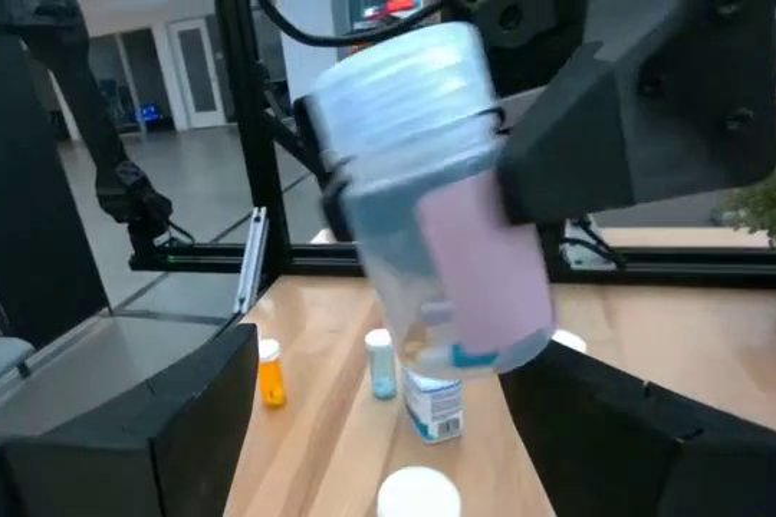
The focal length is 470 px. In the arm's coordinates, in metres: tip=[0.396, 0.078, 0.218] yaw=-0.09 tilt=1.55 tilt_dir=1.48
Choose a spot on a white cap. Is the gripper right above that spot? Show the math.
White cap: pixel (417, 494)
Spot straight below the gripper: (376, 338)
Offset right in the image ≈ 0.015 m
Offset up in the image ≈ 0.096 m, ignoring height (the point only appears below the landing spot because of the viewpoint)
Image right, in the arm's axes = (cos(yaw), sin(yaw)) = (cos(-0.09), sin(-0.09)) = (0.996, -0.090)
Image up, in the arm's axes = (-sin(yaw), cos(yaw)) = (0.090, 0.996)
Move = offset right × image right + offset up × image up = 0.015 × (0.996, -0.090) + 0.096 × (0.090, 0.996) = (0.024, 0.094) m
Target = tip + move = (0.396, 0.078) + (0.024, 0.094) = (0.420, 0.172) m
Length of the move = √(0.024² + 0.094²) = 0.097 m
Lined up (within 0.02 m)? 0.097 ≥ 0.02, so no
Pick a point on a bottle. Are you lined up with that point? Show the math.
Bottle: pixel (269, 346)
Spot straight below the gripper: (376, 338)
Offset right in the image ≈ -0.088 m
Offset up in the image ≈ 0.267 m
Image right, in the arm's axes = (cos(yaw), sin(yaw)) = (cos(-0.09), sin(-0.09)) = (0.996, -0.090)
Image up, in the arm's axes = (-sin(yaw), cos(yaw)) = (0.090, 0.996)
Move = offset right × image right + offset up × image up = -0.088 × (0.996, -0.090) + 0.267 × (0.090, 0.996) = (-0.064, 0.274) m
Target = tip + move = (0.396, 0.078) + (-0.064, 0.274) = (0.332, 0.352) m
Length of the move = √((-0.064)² + 0.274²) = 0.281 m
Lined up (within 0.02 m)? 0.281 ≥ 0.02, so no
